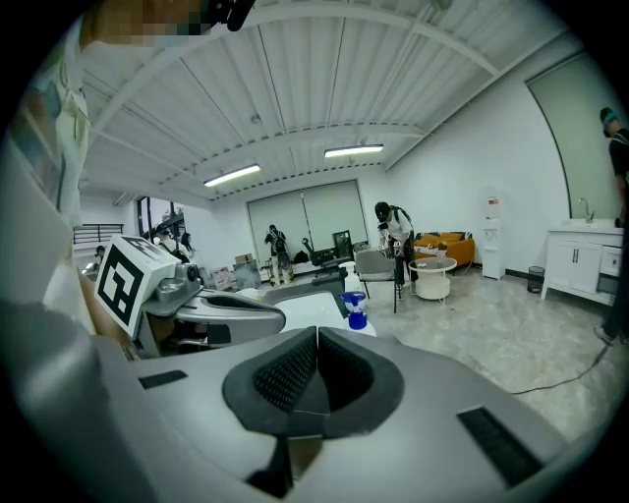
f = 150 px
[request] From where the camera sits, does point [328, 261] lie nearer than point [300, 158]? (Y/N)
[reply] N
[request] From where the camera sits, does point [362, 139] lie nearer than point [292, 249]? (Y/N)
[reply] Y
[request] Estimate the distance between the camera and point [247, 203]. [meters]
[reply] 4.22 m
[request] Distance of point [350, 212] from the lens in meters?
[reply] 4.27 m
[request] Give me the range from the camera to point [287, 196]. [meters]
[reply] 4.23 m
[request] Tell me how far it is between point [328, 261] and point [350, 212]. [meters]
[reply] 1.60 m
[request] how far is it point [362, 139] to point [292, 249]
[meters]
[reply] 3.34 m
